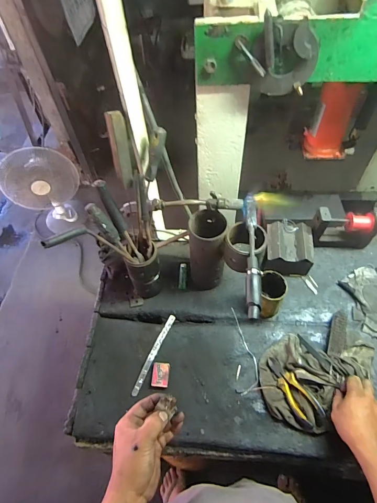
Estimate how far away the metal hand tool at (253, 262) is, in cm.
63.6
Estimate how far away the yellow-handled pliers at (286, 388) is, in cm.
68.2
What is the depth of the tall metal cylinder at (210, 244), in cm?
77.3
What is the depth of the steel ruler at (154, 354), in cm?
77.0
